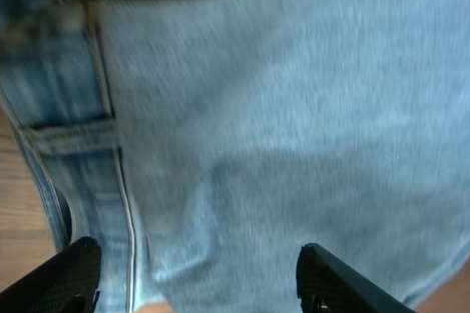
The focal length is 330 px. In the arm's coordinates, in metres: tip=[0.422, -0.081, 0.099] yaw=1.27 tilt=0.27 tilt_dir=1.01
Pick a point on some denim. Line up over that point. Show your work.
Denim: pixel (282, 130)
Spot straight below the gripper: (170, 166)
Gap right in the picture ≈ 0.054 m
Gap up in the picture ≈ 0.006 m
Picture right, in the arm's axes = (cos(yaw), sin(yaw)) = (cos(1.27), sin(1.27)) = (0.296, 0.955)
Picture up, in the arm's axes = (-sin(yaw), cos(yaw)) = (-0.955, 0.296)
Move = gap right × picture right + gap up × picture up = 0.054 × (0.296, 0.955) + 0.006 × (-0.955, 0.296) = (0.010, 0.053) m
Goal = tip + move = (0.422, -0.081) + (0.010, 0.053) = (0.432, -0.028) m
Length of the move = √(0.010² + 0.053²) = 0.054 m
Lined up to begin with (within 0.02 m)? 0.054 ≥ 0.02, so no
